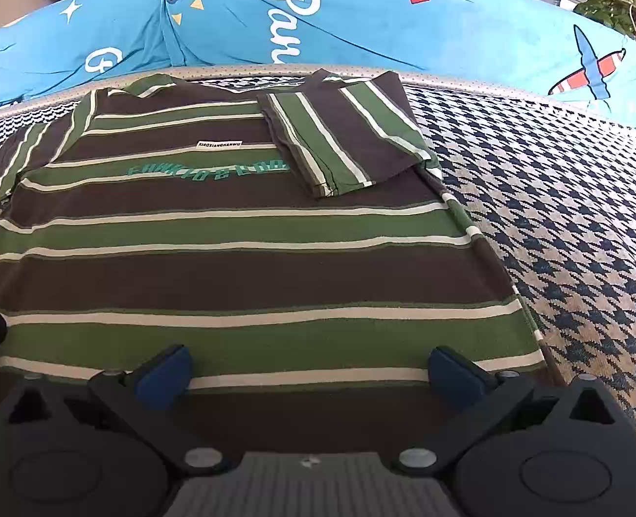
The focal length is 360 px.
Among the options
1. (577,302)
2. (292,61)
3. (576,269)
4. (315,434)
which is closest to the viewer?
(315,434)

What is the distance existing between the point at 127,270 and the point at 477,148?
0.30 meters

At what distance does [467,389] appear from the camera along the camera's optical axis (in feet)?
0.33

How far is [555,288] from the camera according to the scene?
188 mm

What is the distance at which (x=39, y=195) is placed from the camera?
241 mm

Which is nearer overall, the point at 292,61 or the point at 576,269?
the point at 576,269

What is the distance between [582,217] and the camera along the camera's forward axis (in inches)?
9.45

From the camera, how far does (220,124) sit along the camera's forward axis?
1.015 ft

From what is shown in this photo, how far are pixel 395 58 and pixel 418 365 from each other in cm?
42.9

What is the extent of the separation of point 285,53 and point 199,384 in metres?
0.45

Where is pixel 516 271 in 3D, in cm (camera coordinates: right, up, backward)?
(12.0, -0.8, -19.7)

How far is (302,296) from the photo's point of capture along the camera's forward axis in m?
0.18

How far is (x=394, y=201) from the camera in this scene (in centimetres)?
23.7

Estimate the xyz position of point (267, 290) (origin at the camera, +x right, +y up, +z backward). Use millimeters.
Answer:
(-25, -16, -180)

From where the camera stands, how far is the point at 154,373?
9.7cm

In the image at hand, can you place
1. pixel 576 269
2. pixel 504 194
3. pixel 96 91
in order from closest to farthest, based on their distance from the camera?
1. pixel 576 269
2. pixel 504 194
3. pixel 96 91

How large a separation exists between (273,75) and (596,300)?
426mm

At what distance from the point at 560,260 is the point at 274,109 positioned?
0.27 m

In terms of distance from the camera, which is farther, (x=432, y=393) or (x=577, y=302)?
(x=577, y=302)

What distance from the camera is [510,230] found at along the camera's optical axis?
228mm

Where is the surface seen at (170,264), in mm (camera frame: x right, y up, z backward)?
(-82, -3, -191)

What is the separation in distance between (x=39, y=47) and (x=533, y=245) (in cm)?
73.5

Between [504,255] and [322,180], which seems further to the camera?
[322,180]
